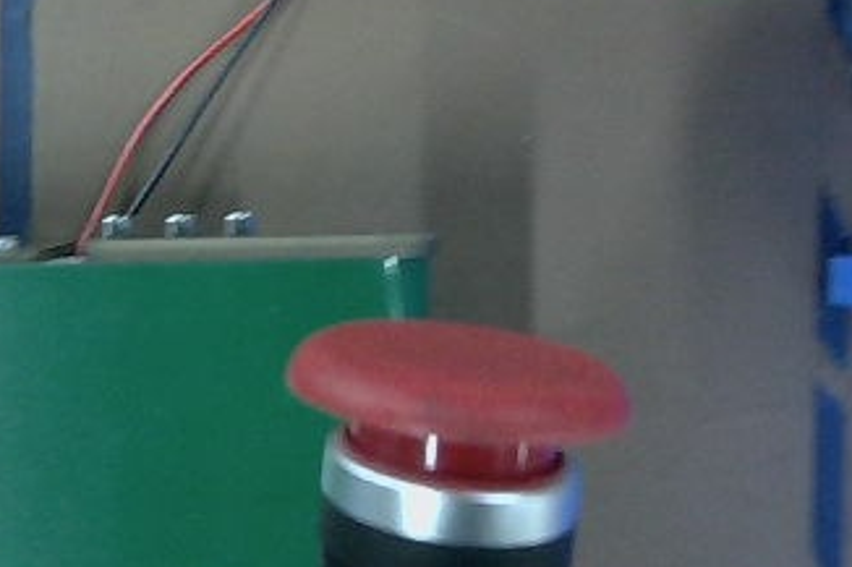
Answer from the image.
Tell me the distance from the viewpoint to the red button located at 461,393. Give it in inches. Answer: 5.7 in.
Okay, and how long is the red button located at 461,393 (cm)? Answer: 4.1 cm.
